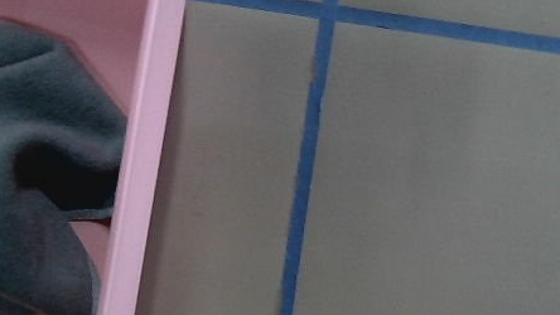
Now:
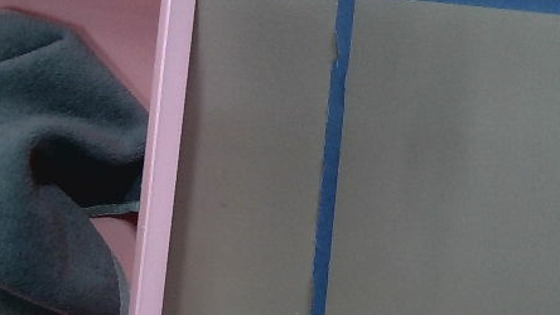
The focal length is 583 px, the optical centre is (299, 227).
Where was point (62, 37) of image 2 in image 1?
[52, 48]
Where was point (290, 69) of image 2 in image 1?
[269, 89]
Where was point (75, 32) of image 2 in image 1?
[65, 44]
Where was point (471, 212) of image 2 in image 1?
[435, 232]
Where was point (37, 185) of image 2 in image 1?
[19, 188]
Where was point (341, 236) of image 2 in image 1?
[310, 249]
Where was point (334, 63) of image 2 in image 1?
[311, 85]
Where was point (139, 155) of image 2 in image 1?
[118, 163]
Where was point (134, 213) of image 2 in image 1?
[110, 218]
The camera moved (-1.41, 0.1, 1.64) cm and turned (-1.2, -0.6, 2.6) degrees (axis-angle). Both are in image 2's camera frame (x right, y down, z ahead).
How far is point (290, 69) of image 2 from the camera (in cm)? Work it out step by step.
Same point in image 1: (269, 89)
Lens distortion: small
Without the rotation = (269, 89) rotated by (1.2, 0.6, -2.6) degrees = (268, 77)
Shift in x = 268 - 290 = -22 px
Pixels from centre = 268 - 299 = -31 px
Depth = (focal length · move right - pixels from centre · move ahead) / shift = (583 · (-1.41) - (-31) · 1.64) / (-22) = (-822.03 - (-50.84)) / (-22) = -771.19 / (-22) = 35.1 cm
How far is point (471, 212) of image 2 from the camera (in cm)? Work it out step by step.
Same point in image 1: (435, 232)
Lens distortion: small
Without the rotation = (435, 232) rotated by (1.2, 0.6, -2.6) degrees = (441, 213)
Shift in x = 441 - 471 = -30 px
Pixels from centre = 441 - 299 = 142 px
Depth = (focal length · move right - pixels from centre · move ahead) / shift = (583 · (-1.41) - 142 · 1.64) / (-30) = (-822.03 - 232.88) / (-30) = -1054.91 / (-30) = 35.2 cm
